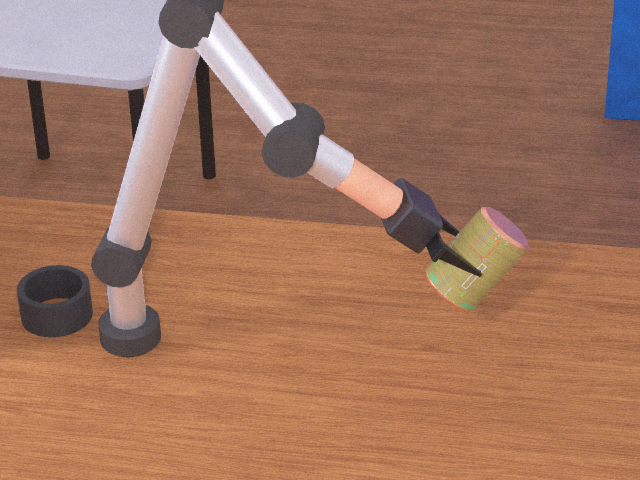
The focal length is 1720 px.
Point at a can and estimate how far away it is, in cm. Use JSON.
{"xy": [482, 251], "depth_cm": 201.9}
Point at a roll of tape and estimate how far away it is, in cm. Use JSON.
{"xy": [54, 313], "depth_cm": 222.1}
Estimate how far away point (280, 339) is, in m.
2.228
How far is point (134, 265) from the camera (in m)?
2.121
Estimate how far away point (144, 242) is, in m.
2.153
